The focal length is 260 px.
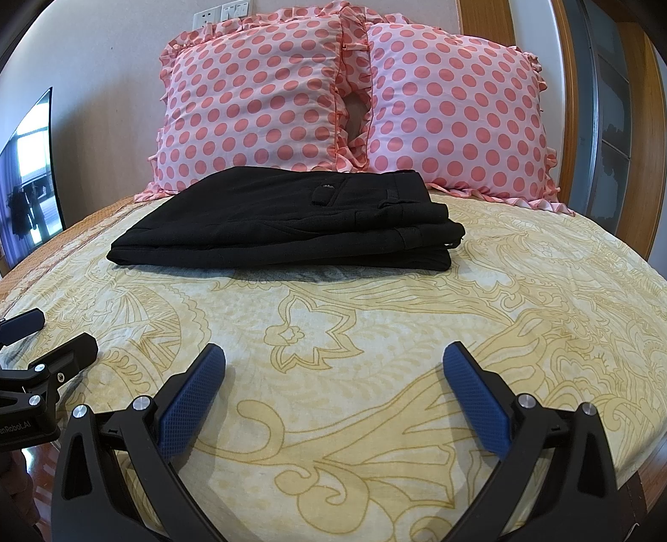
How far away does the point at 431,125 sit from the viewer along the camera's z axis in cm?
37.7

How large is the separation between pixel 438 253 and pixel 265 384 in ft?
0.48

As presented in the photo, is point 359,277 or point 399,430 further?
point 359,277

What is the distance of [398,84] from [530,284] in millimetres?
409

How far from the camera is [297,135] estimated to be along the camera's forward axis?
0.43 m

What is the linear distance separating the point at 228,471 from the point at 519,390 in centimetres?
12.5

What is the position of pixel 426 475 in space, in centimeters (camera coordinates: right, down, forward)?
(3.2, 7.1, 6.6)

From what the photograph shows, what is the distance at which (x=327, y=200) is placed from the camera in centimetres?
24.8

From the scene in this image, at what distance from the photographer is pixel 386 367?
0.369ft

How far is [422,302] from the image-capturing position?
0.502 ft

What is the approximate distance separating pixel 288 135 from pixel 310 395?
1.469 feet

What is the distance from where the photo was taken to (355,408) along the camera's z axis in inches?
3.72

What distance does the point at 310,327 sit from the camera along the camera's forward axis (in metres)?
0.14

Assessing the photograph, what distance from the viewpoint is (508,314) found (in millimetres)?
135

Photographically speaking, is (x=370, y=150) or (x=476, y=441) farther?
(x=370, y=150)

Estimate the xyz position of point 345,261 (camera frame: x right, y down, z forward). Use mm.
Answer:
(8, -7, 185)

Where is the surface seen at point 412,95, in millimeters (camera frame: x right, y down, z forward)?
(138, -309, 370)

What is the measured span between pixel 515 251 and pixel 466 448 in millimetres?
211

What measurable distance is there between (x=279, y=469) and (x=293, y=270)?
13.7 cm

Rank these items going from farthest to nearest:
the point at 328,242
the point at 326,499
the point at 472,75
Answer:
the point at 472,75, the point at 328,242, the point at 326,499

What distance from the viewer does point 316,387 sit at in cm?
10.4

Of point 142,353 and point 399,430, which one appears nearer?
point 399,430

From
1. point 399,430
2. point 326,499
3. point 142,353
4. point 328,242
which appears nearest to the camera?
point 326,499
